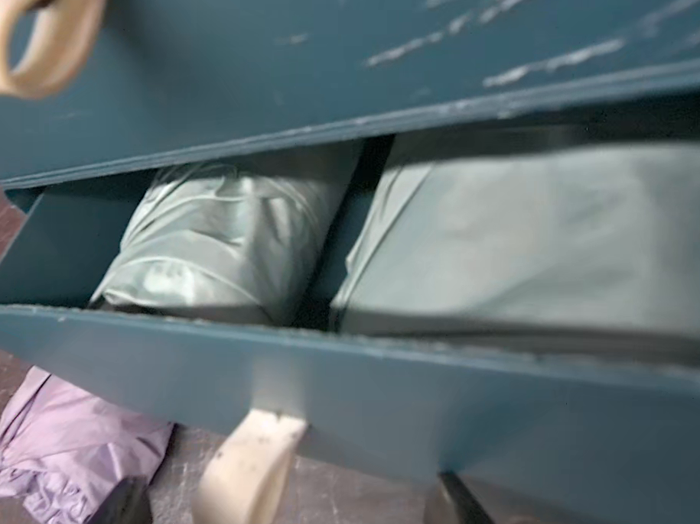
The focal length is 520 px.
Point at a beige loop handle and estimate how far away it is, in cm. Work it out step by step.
Pixel: (246, 480)
Edges: (206, 464), (284, 491)
Size in pixels = √((284 − 206)² + (491 − 464)²) = 83 px
Real size ≈ 1.6 cm
Distance from the camera = focal length × real size / size in pixels = 520 × 1.6 / 83 = 10.0 cm
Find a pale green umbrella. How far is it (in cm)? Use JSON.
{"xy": [223, 241], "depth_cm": 12.7}
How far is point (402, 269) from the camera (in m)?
0.099
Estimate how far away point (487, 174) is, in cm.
9.8
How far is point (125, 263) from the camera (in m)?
0.133
